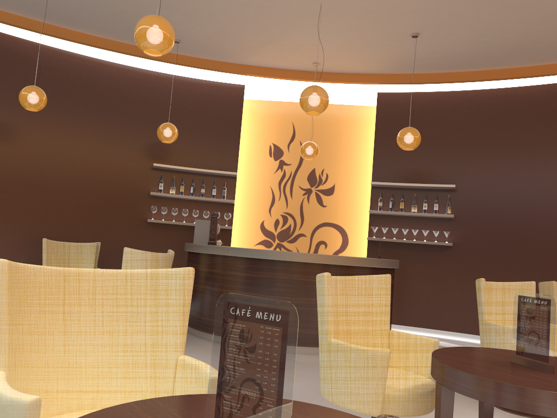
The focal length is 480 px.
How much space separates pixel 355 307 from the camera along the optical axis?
299 centimetres

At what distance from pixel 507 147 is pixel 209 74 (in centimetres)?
477

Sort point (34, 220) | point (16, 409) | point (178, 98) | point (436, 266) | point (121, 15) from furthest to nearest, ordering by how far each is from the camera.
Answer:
point (178, 98)
point (436, 266)
point (34, 220)
point (121, 15)
point (16, 409)

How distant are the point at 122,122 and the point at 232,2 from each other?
111 inches

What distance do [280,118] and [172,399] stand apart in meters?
7.74

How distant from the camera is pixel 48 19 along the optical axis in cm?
663

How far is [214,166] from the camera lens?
7916 millimetres

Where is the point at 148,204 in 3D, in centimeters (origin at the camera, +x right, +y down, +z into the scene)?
(-205, -7, 762)

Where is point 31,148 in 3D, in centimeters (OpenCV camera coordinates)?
(-353, -86, 689)

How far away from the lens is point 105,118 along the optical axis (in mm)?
7423

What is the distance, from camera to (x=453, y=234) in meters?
7.33

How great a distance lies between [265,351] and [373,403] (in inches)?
61.0

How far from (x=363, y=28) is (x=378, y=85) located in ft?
5.81

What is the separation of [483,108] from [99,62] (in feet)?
19.4

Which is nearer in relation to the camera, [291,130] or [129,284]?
[129,284]

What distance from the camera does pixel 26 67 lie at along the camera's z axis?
688 cm

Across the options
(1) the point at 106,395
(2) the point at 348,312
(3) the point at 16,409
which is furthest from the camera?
(2) the point at 348,312

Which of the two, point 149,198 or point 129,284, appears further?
point 149,198

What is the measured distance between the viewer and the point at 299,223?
28.1ft

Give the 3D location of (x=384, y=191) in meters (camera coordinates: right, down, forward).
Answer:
(1.70, -0.27, 7.72)

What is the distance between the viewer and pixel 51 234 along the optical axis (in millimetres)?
7007

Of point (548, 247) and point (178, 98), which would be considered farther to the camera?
point (178, 98)

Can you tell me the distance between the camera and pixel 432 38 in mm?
6288
